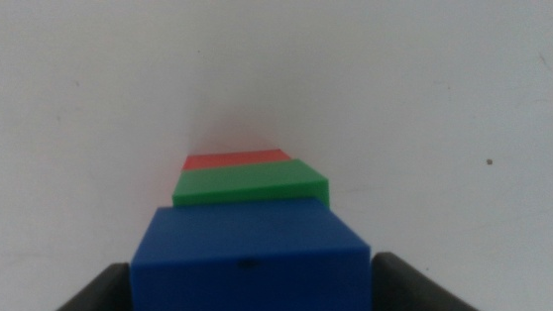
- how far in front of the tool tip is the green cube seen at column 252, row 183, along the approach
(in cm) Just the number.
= 6.7
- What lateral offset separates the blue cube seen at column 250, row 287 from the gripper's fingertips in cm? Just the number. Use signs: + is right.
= -0.2
